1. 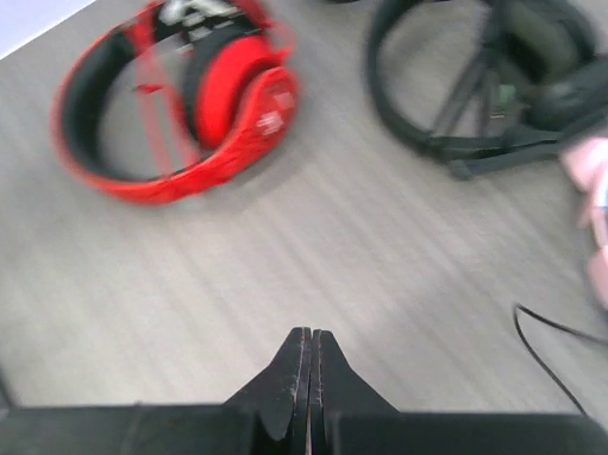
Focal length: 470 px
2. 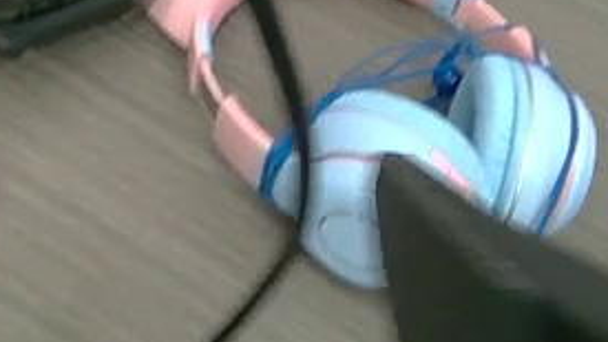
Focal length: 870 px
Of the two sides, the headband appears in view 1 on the right.
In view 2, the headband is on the left.
